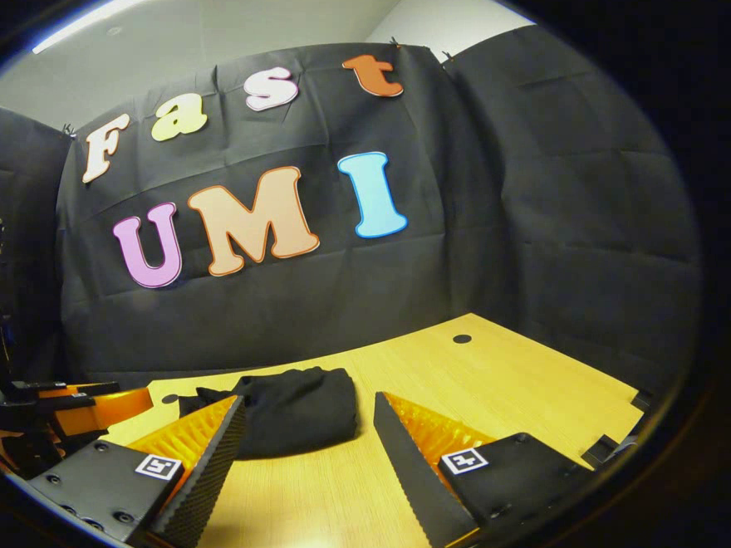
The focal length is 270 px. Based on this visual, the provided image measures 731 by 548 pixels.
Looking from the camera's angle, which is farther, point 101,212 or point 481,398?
point 101,212

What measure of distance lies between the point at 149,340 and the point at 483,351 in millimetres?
1002

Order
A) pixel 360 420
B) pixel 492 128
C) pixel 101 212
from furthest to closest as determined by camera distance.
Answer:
pixel 492 128 → pixel 101 212 → pixel 360 420

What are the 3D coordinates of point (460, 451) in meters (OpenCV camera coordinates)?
(0.040, 0.069, 0.075)

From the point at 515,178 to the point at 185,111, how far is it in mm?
1201

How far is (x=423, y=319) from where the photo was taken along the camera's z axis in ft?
2.879

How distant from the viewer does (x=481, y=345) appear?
0.630 metres

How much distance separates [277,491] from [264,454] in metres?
0.085

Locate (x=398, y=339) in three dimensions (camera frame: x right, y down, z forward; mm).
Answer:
(100, 207, 770)

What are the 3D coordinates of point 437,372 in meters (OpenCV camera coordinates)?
(0.167, 0.232, 0.549)

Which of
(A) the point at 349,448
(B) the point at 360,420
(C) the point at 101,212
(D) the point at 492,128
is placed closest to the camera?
(A) the point at 349,448

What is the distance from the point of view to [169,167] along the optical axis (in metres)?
0.640

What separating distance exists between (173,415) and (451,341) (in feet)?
2.386

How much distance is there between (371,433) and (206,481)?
1.287 ft

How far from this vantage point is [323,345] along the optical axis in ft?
2.672

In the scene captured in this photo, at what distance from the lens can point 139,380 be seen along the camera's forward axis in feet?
2.178

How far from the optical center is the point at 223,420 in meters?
0.098

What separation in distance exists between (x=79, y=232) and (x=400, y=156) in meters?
1.213

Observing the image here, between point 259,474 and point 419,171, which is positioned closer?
point 259,474

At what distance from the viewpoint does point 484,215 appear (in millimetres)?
917

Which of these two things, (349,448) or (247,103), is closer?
(349,448)

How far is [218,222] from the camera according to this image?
706 mm

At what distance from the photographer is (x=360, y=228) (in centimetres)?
82.2
